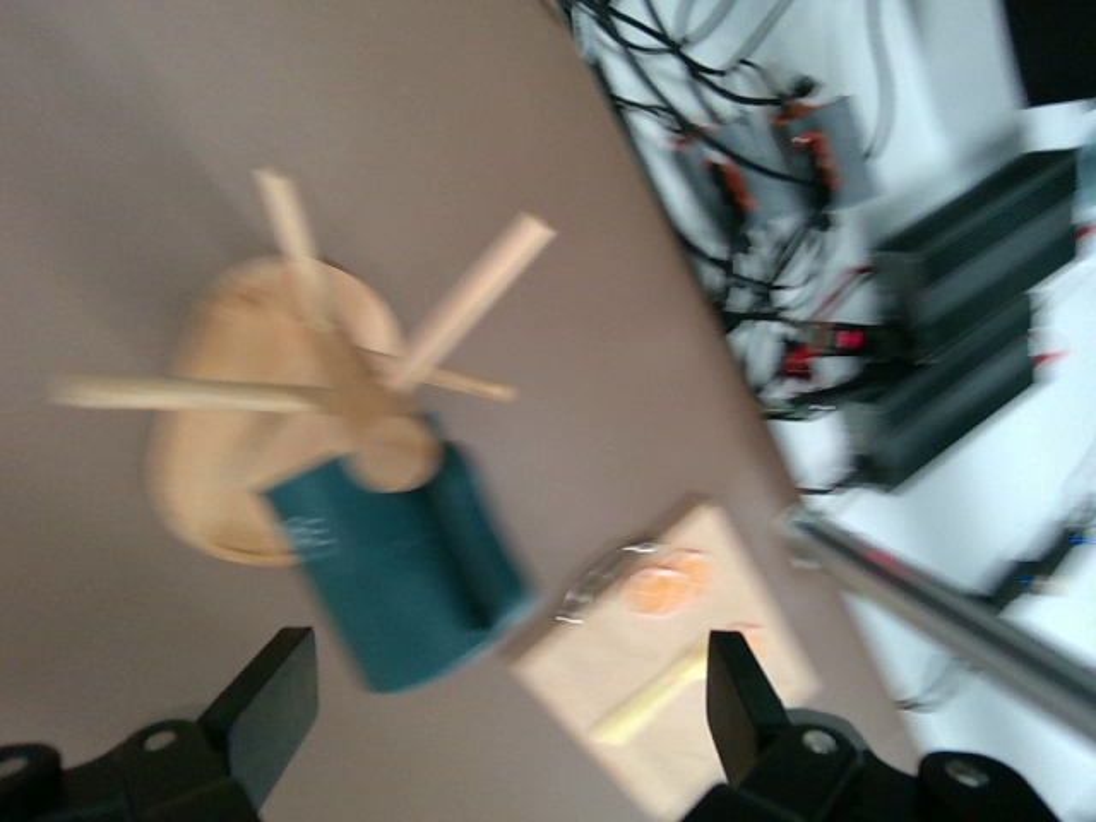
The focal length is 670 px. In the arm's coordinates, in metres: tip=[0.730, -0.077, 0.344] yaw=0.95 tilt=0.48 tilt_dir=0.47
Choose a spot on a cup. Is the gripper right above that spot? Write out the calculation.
Cup: at (405, 574)
Spot straight below the gripper: (422, 526)
Offset right in the picture ≈ -0.008 m
Offset up in the picture ≈ -0.017 m
Picture right, in the arm's axes = (cos(yaw), sin(yaw)) = (cos(0.95), sin(0.95)) = (0.582, 0.813)
Picture up, in the arm's axes = (-sin(yaw), cos(yaw)) = (-0.813, 0.582)
Move = offset right × picture right + offset up × picture up = -0.008 × (0.582, 0.813) + (-0.017) × (-0.813, 0.582) = (0.009, -0.016) m
New position = tip + move = (0.730, -0.077) + (0.009, -0.016) = (0.739, -0.093) m
Distance to move = √(0.009² + (-0.016)²) = 0.018 m
Lined up (within 0.02 m)? 0.018 < 0.02, so yes
